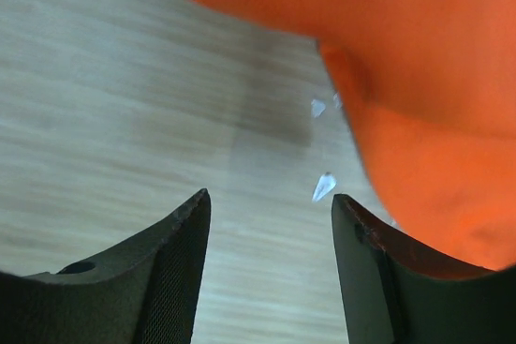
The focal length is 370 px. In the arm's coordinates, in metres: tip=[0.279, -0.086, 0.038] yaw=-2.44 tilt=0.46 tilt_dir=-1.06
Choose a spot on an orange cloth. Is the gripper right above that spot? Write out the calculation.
Orange cloth: at (446, 29)
Where the gripper would land: (268, 169)
Gap right in the image: about 0.074 m
Gap up in the image: about 0.064 m
Image right, in the arm's axes = (cos(yaw), sin(yaw)) = (cos(-2.44), sin(-2.44)) = (-0.764, -0.645)
Image up, in the arm's axes = (-sin(yaw), cos(yaw)) = (0.645, -0.764)
Move = gap right * image right + gap up * image up = 0.074 * (-0.764, -0.645) + 0.064 * (0.645, -0.764) = (-0.015, -0.097) m
Target = tip + move = (0.279, -0.086) + (-0.015, -0.097) = (0.264, -0.183) m
Distance to move = sqrt((-0.015)^2 + (-0.097)^2) = 0.098 m
Lined up (within 0.02 m)? 0.098 >= 0.02, so no
